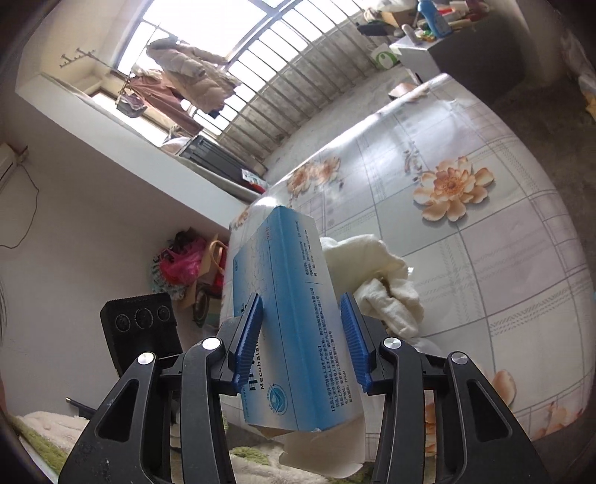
Guess how far the floor located at <329, 129> is from the lens. Answer in metres. Round it. Number only. It may not be in the frame, in which case answer "null". Answer: 1.7
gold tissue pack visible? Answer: no
Depth to the box located at <294, 320>, please. Answer in metres. Round it. Number only. It may not be in the frame, in which case answer "null". Answer: 0.1
